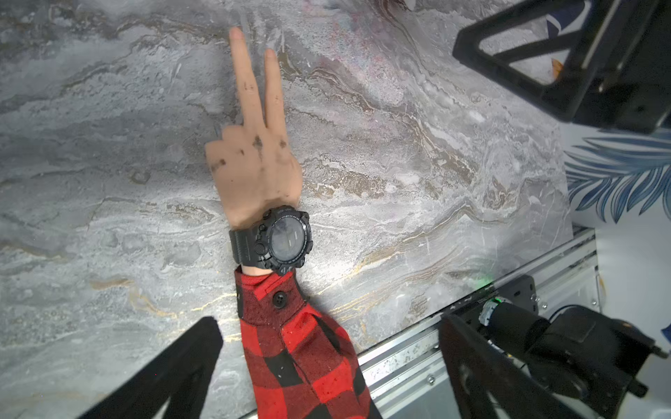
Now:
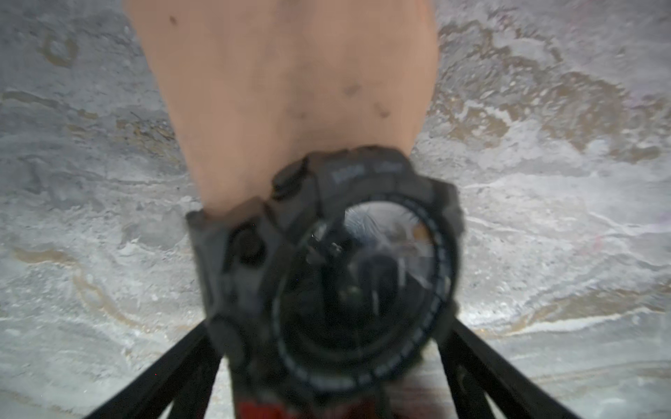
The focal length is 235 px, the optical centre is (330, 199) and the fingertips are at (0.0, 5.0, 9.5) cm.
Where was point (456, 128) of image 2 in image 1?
[316, 193]
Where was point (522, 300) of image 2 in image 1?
[355, 257]
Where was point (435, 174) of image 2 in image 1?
[311, 210]
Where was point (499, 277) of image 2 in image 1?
[343, 249]
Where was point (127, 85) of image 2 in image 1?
[174, 189]
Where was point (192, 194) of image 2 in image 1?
[204, 234]
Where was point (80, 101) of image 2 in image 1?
[148, 198]
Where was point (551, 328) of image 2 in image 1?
[368, 267]
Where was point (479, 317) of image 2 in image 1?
[341, 269]
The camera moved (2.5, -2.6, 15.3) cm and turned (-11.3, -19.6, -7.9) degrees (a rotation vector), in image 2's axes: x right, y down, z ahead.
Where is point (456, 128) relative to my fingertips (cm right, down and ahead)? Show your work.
Same point in image 1: (316, 193)
Lens distortion: small
Corrected for the turn = (316, 193) rotated by (11.3, 19.6, 7.9) degrees = (403, 148)
Shift in x = 403 - 456 = -53 px
Pixels from centre = 403 - 330 = 73 px
Depth = (focal length * move right - pixels from centre * move ahead) / shift = (235 * 2.5 - 73 * 15.3) / (-53) = (587.5 - 1116.9) / (-53) = -529.4 / (-53) = 10.0 cm
Right of the camera ≈ 5.4 cm
Down from the camera ≈ -2.8 cm
Offset = (right, down, depth) - fingertips = (5.4, -2.8, 10.0) - (0.0, 5.0, 9.5) = (5.4, -7.8, 0.5) cm
If I closed now, would that point be between the fingertips? no
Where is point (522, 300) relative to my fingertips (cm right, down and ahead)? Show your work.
Same point in image 1: (355, 257)
Lens distortion: small
Corrected for the turn = (355, 257) rotated by (11.3, 19.6, 7.9) degrees = (435, 221)
Shift in x = 435 - 522 = -87 px
Pixels from centre = 435 - 330 = 105 px
Depth = (focal length * move right - pixels from centre * move ahead) / shift = (235 * 2.5 - 105 * 15.3) / (-87) = (587.5 - 1606.5) / (-87) = -1019 / (-87) = 11.7 cm
Right of the camera ≈ 9.6 cm
Down from the camera ≈ 4.7 cm
Offset = (right, down, depth) - fingertips = (9.6, 4.7, 11.7) - (0.0, 5.0, 9.5) = (9.6, -0.3, 2.2) cm
If I closed now, would that point be between the fingertips? no
